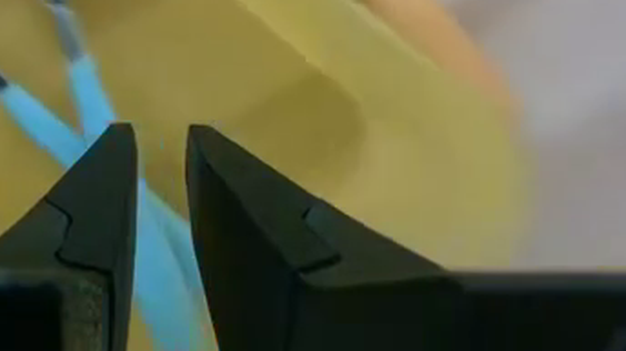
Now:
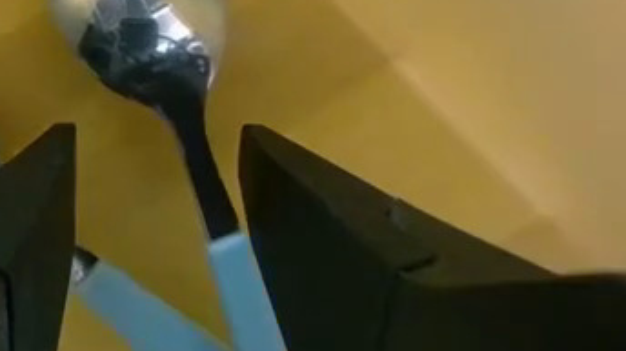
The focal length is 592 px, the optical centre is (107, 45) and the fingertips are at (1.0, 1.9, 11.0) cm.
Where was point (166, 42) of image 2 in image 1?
out of view
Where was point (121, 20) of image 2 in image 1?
out of view
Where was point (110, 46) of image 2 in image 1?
out of view
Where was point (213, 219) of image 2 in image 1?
[68, 51]
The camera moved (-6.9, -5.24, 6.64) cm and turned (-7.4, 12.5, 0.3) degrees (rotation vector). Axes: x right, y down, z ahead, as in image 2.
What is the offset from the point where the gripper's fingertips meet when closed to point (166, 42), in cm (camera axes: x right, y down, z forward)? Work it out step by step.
Match in image 1: out of view, so can't triangulate
Depth by eye ~ 10.2 cm
Right of the camera = (x - centre x) * depth / focal length = (166 - 107) * 10.2 / 592 = 1.0 cm
Down from the camera = (y - centre y) * depth / focal length = (42 - 45) * 10.2 / 592 = -0.1 cm
Offset = (right, down, depth) - fingertips = (1.0, -0.1, 10.2) - (1.0, 1.9, 11.0) = (0.0, -2.0, -0.8) cm
Would the fingertips close on that exact spot? no
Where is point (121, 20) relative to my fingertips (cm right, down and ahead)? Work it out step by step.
Match in image 1: out of view, so can't triangulate
Depth by eye ~ 10.2 cm
Right of the camera = (x - centre x) * depth / focal length = (121 - 107) * 10.2 / 592 = 0.2 cm
Down from the camera = (y - centre y) * depth / focal length = (20 - 45) * 10.2 / 592 = -0.4 cm
Offset = (right, down, depth) - fingertips = (0.2, -0.4, 10.2) - (1.0, 1.9, 11.0) = (-0.8, -2.3, -0.8) cm
Would the fingertips close on that exact spot? no
